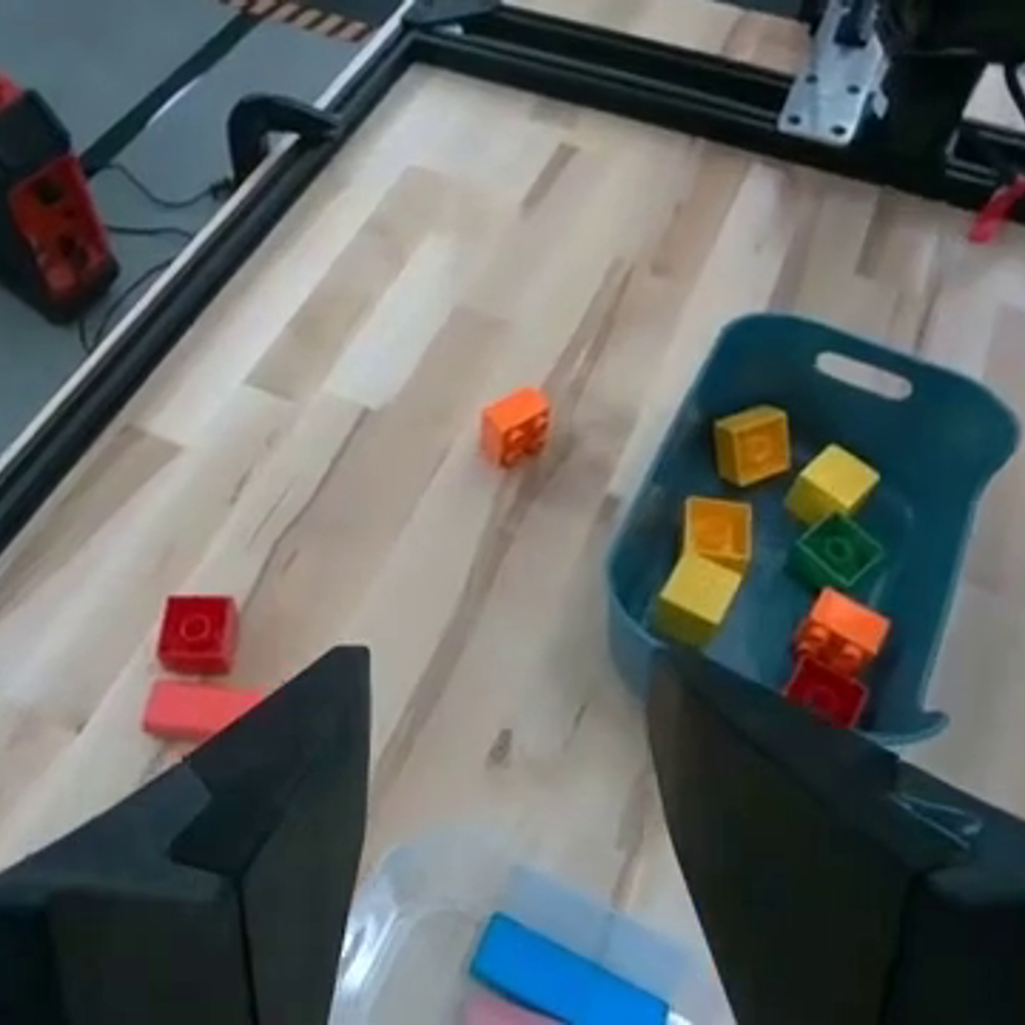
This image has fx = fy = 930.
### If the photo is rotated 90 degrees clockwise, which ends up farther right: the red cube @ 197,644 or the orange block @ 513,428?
The orange block.

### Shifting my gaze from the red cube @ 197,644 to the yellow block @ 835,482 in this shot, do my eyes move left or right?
Right.

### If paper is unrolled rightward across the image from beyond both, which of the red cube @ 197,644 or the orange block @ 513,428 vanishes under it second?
The orange block.

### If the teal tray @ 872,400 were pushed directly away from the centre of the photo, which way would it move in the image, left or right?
Right.

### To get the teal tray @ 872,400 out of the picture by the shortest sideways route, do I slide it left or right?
Right.

